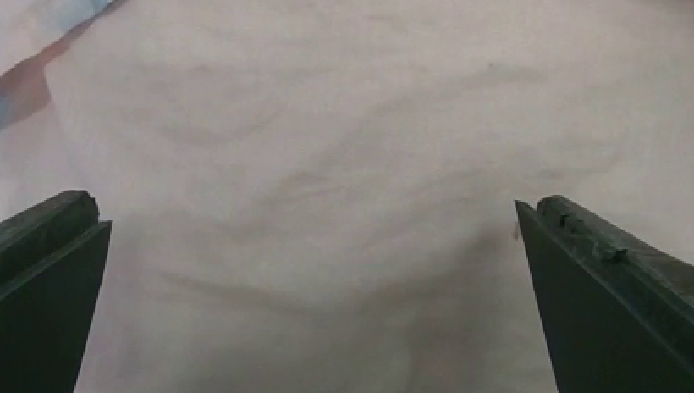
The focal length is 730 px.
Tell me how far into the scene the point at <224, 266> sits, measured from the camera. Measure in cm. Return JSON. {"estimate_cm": 17.5}
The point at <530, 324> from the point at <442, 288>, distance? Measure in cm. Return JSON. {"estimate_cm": 2.6}
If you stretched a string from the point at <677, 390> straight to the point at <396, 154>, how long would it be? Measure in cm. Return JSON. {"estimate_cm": 9.4}
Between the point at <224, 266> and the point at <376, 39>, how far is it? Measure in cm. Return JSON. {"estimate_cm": 6.4}
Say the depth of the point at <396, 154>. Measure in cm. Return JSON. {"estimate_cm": 17.1}
